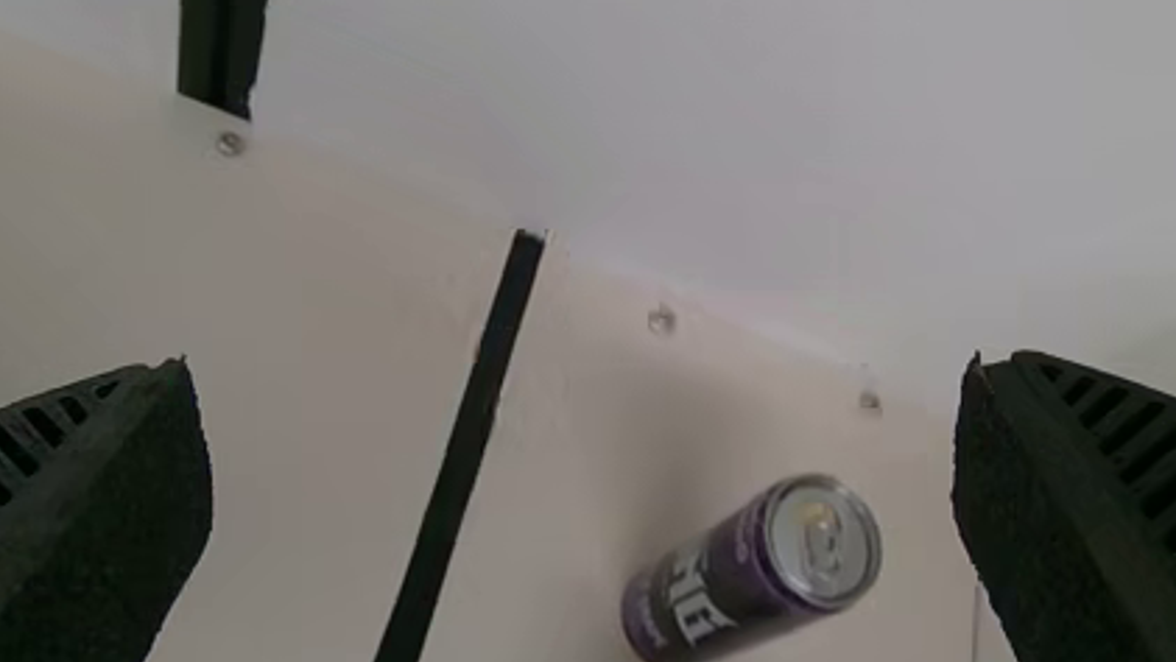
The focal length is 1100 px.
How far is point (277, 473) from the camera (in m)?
0.516
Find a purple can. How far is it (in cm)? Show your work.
Location: (791, 557)
Edge pixels: (716, 526), (784, 629)
Apparent span = sqrt((784 - 716)^2 + (629 - 526)^2) = 123 px
Physical span ≈ 5.0 cm
Depth = focal length * physical span / apparent span = 1100 * 5.0 / 123 = 44.7 cm
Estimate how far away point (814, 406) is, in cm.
65.7
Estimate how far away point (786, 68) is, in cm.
49.4
